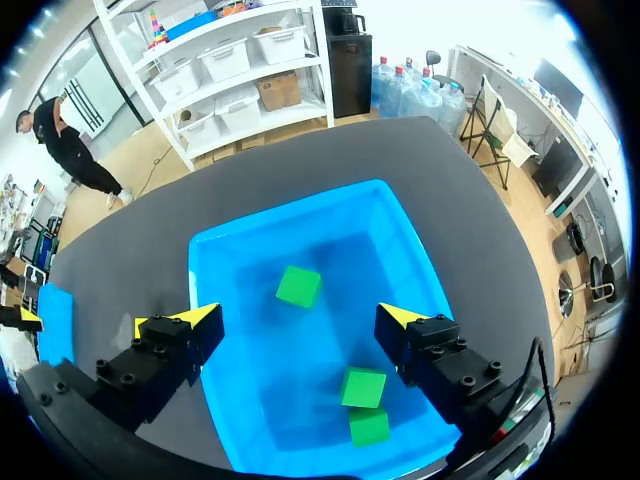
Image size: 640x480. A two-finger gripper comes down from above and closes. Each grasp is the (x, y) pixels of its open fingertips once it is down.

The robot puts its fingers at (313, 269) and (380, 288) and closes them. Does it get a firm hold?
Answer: No

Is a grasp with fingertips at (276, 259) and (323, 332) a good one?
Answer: No

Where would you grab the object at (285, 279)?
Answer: [[277, 282], [330, 300]]

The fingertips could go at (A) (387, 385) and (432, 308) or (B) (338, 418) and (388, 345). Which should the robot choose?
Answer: B

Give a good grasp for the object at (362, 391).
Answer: [[330, 377], [389, 385]]

